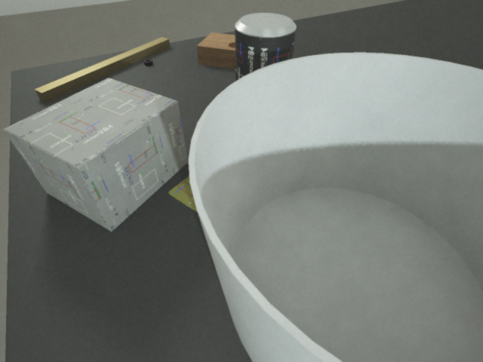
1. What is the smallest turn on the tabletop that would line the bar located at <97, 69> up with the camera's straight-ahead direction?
33 degrees
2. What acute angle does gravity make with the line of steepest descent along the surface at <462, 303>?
90 degrees
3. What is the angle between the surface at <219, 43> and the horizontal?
0 degrees
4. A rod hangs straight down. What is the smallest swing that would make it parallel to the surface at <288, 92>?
5 degrees
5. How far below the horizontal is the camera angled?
45 degrees
